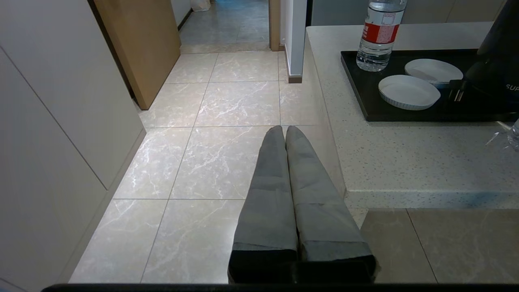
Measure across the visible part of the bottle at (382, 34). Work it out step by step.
Actual span ≈ 6.1 cm
Opposite edges: (363, 30), (395, 37)
Span in the image = √((395 − 363)² + (37 − 30)²) = 33 px
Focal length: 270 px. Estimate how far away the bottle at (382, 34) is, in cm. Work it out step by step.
Depth = focal length × actual span / span in the image = 270 × 6.1 / 33 = 49.9 cm
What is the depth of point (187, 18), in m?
3.873
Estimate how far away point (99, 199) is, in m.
1.303
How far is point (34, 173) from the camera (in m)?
0.944
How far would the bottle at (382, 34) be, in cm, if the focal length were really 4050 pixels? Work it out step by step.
Depth = focal length × actual span / span in the image = 4050 × 6.1 / 33 = 748.6 cm
